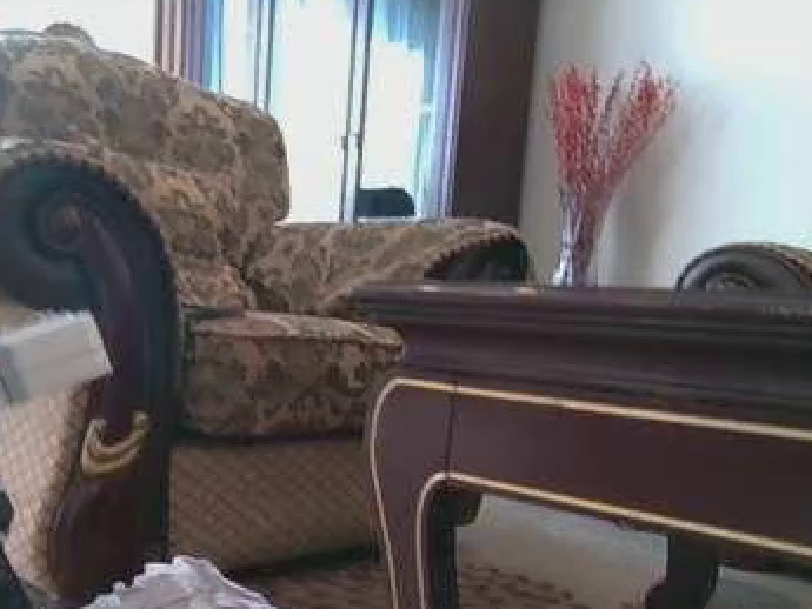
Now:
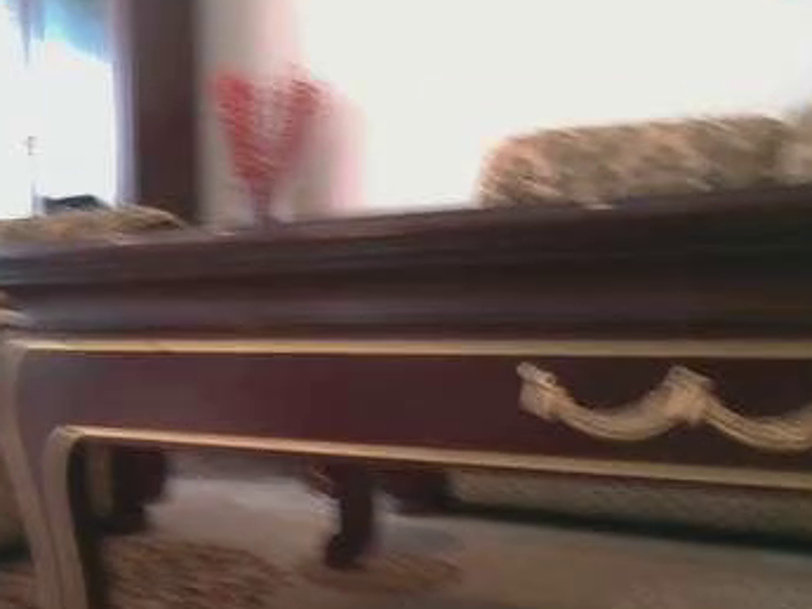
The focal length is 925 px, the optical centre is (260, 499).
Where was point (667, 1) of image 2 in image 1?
out of view
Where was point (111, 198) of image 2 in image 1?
[423, 191]
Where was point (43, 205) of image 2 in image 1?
[356, 198]
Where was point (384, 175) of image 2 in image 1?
[731, 183]
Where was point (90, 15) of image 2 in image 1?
[419, 8]
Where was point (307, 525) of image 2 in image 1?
[628, 565]
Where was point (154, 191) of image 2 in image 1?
[469, 188]
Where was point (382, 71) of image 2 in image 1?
[744, 70]
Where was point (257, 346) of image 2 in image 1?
[677, 418]
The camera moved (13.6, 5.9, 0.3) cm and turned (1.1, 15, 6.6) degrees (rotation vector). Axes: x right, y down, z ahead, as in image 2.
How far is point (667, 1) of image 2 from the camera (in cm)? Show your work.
In image 1: out of view, so can't triangulate
Depth ≈ 249.2 cm
